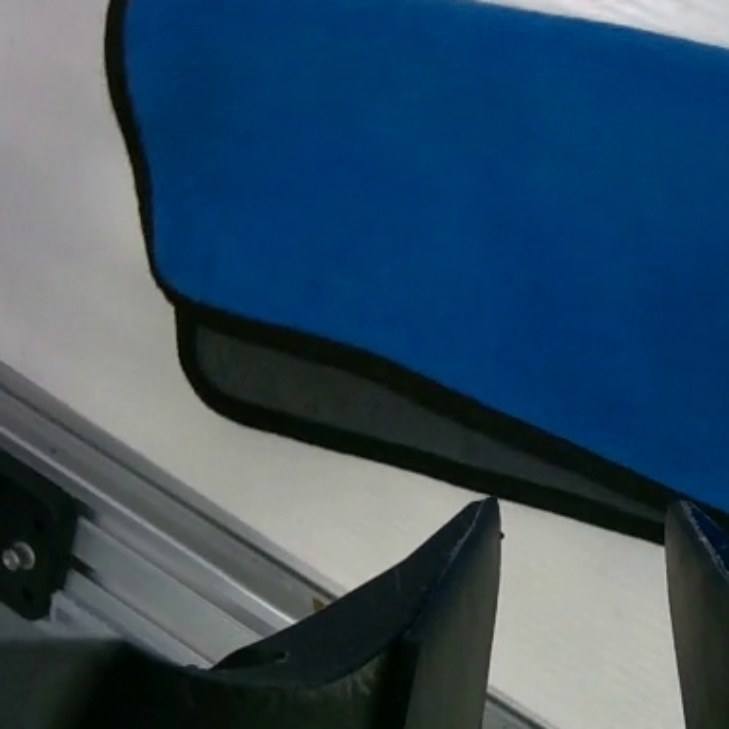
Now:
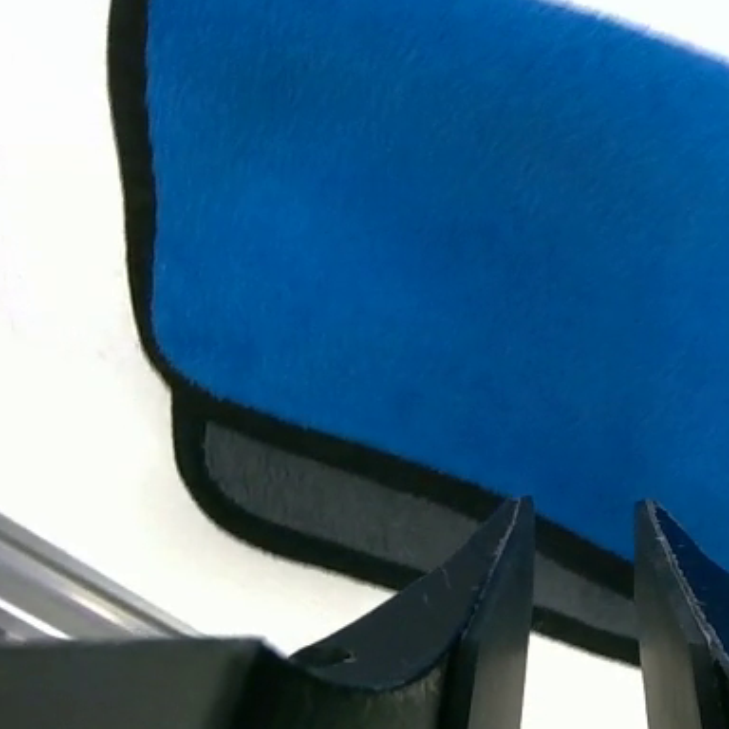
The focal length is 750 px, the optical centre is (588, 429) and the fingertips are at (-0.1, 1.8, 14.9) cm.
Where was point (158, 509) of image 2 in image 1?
[168, 392]
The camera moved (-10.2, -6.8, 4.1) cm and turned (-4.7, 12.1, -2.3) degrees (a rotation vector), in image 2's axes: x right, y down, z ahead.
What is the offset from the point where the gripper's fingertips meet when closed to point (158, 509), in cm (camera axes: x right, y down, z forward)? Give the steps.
In image 1: (168, 392)
Lens distortion: small
Without the rotation = (168, 392) rotated by (4.7, -12.1, 2.3) degrees = (-74, 295)
Disparity in x = -74 - 158 = -232 px
Pixels from centre = -74 - 588 = -662 px
Depth = (focal length * move right - pixels from centre * move ahead) / disparity = (750 * (-10.2) - (-662) * 4.1) / (-232) = (-7650 - (-2714.2)) / (-232) = -4935.8 / (-232) = 21.3 cm
Right of the camera: about -12.4 cm
Down from the camera: about 2.3 cm
Offset = (right, down, depth) - fingertips = (-12.4, 2.3, 21.3) - (-0.1, 1.8, 14.9) = (-12.3, 0.5, 6.4) cm
Would closing now pinch that exact spot? no
